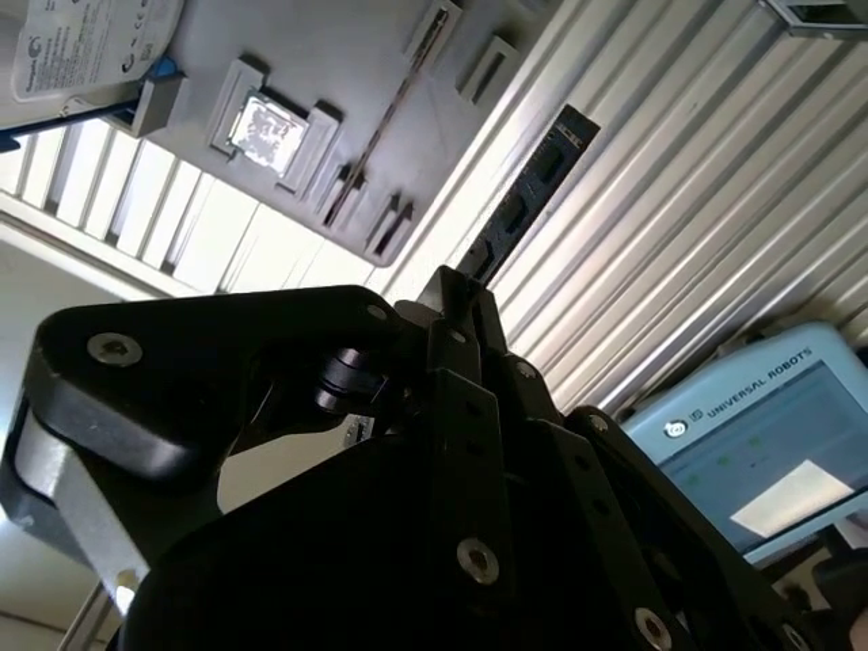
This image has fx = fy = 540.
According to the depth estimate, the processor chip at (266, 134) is 308 millimeters from the camera.
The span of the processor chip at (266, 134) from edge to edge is 37 millimeters.
